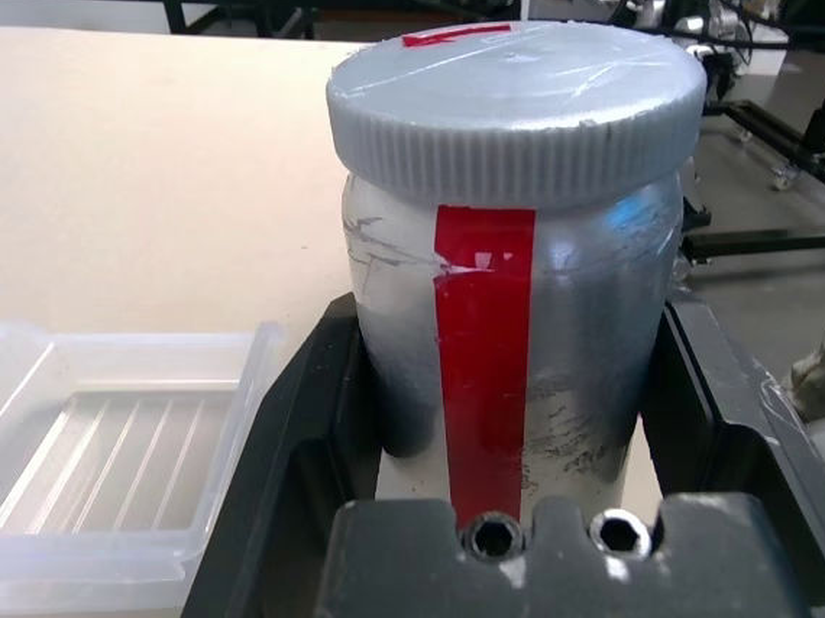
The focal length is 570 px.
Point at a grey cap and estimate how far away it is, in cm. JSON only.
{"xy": [529, 113], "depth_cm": 7.2}
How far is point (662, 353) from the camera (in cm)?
10.4
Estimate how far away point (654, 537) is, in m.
0.068
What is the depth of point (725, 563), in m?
0.063
